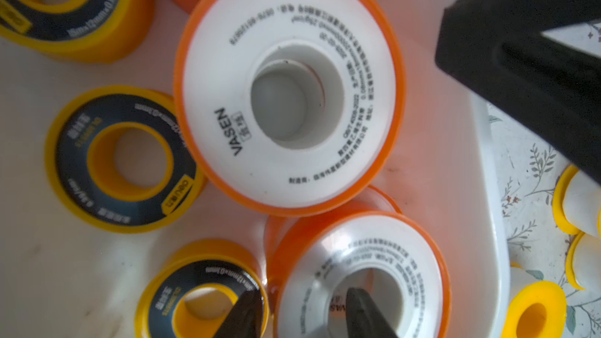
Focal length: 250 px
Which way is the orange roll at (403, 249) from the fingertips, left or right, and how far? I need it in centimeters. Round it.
right: 3 cm

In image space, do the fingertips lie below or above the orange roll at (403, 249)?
below

